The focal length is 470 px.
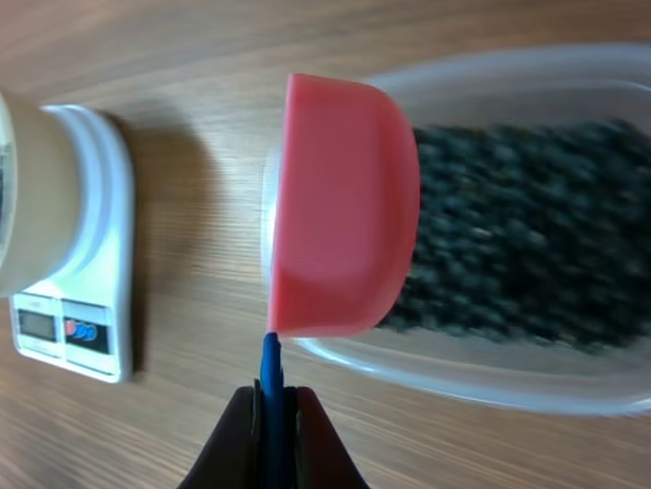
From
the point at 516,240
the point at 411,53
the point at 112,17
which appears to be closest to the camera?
the point at 516,240

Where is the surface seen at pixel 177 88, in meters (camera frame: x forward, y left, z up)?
(0.334, 0.110, 0.116)

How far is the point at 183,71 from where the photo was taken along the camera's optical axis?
1.089 feet

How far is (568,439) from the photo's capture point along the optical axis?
8.73 inches

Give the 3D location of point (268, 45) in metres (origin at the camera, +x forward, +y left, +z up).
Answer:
(0.297, 0.038, 0.129)

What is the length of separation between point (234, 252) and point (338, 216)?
217 mm

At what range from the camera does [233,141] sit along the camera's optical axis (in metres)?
0.31

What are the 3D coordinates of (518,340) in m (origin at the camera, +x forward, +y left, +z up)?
(0.200, -0.078, -0.039)

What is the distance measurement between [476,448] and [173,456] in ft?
0.72

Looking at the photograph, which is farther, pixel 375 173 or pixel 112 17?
pixel 112 17

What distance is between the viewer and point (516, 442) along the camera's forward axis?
0.23 metres

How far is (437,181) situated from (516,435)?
0.13 meters

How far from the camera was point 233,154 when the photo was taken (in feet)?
1.02

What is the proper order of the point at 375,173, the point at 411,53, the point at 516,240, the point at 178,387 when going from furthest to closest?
the point at 178,387, the point at 411,53, the point at 516,240, the point at 375,173

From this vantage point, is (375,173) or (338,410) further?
(338,410)

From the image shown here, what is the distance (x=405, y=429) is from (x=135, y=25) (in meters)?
0.35

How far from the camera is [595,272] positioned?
0.619ft

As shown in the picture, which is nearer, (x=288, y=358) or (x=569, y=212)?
(x=569, y=212)

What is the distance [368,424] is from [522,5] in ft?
0.75

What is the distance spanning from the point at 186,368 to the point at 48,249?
12.7cm

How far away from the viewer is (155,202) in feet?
1.13

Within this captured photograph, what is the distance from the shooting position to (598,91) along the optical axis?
18.3 centimetres

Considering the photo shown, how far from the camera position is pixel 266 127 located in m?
0.30
